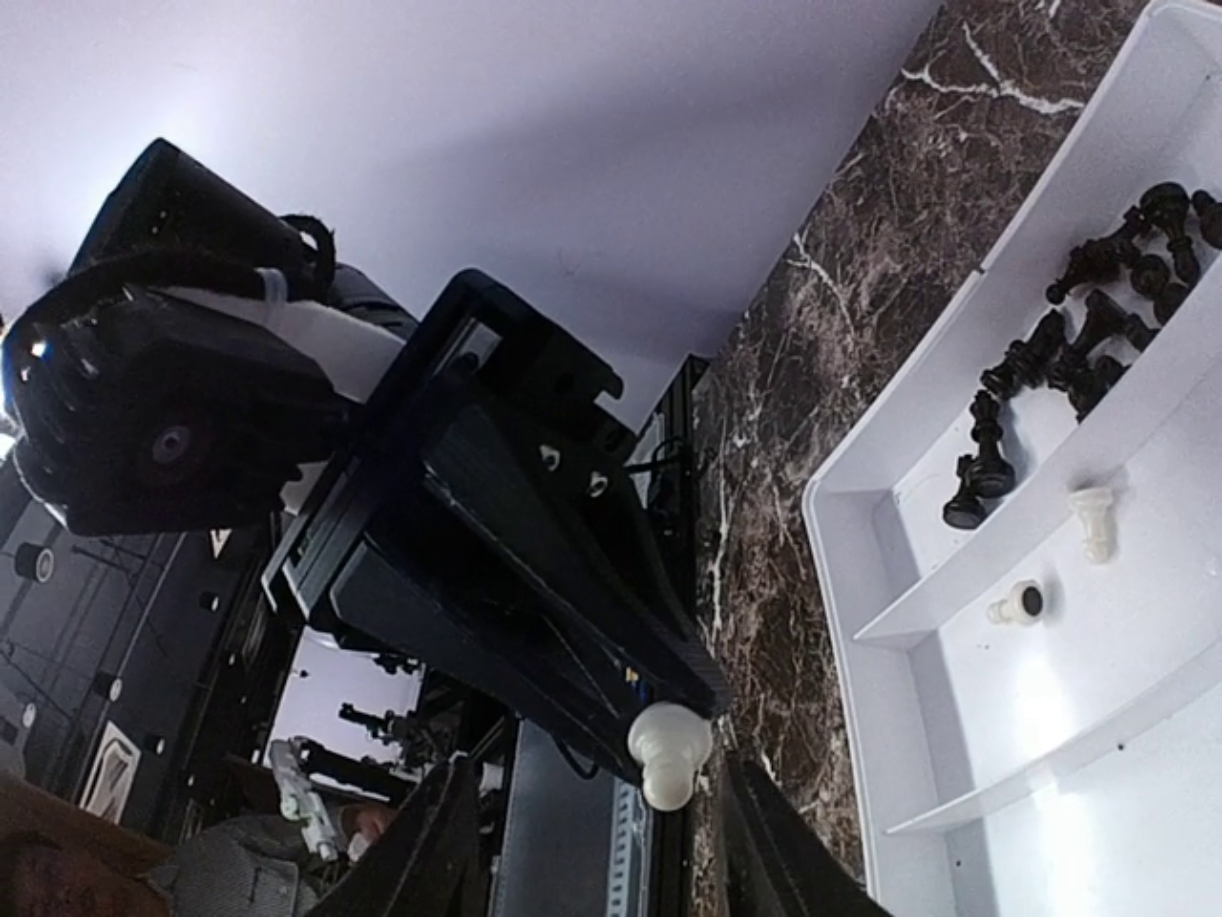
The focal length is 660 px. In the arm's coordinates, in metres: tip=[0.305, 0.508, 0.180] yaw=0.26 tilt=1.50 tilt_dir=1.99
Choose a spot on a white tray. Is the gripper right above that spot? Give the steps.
White tray: at (1037, 765)
Where the gripper would land: (1106, 816)
Offset right in the image ≈ -0.003 m
Offset up in the image ≈ 0.020 m
Image right, in the arm's axes = (cos(yaw), sin(yaw)) = (cos(0.26), sin(0.26)) = (0.966, 0.257)
Image up, in the arm's axes = (-sin(yaw), cos(yaw)) = (-0.257, 0.966)
Move = offset right × image right + offset up × image up = -0.003 × (0.966, 0.257) + 0.020 × (-0.257, 0.966) = (-0.008, 0.019) m
Goal = tip + move = (0.305, 0.508) + (-0.008, 0.019) = (0.297, 0.527) m
Length of the move = √((-0.008)² + 0.019²) = 0.021 m
Lined up (within 0.02 m)? 0.021 ≥ 0.02, so no
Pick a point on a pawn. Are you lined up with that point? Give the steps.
Pawn: at (965, 511)
Where the gripper would land: (1106, 816)
Offset right in the image ≈ 0.011 m, ignoring height (the point only appears left of the landing spot because of the viewpoint)
Offset up in the image ≈ 0.123 m
Image right, in the arm's axes = (cos(yaw), sin(yaw)) = (cos(0.26), sin(0.26)) = (0.966, 0.257)
Image up, in the arm's axes = (-sin(yaw), cos(yaw)) = (-0.257, 0.966)
Move = offset right × image right + offset up × image up = 0.011 × (0.966, 0.257) + 0.123 × (-0.257, 0.966) = (-0.021, 0.122) m
Goal = tip + move = (0.305, 0.508) + (-0.021, 0.122) = (0.284, 0.630) m
Length of the move = √((-0.021)² + 0.122²) = 0.124 m
Lined up (within 0.02 m)? 0.124 ≥ 0.02, so no
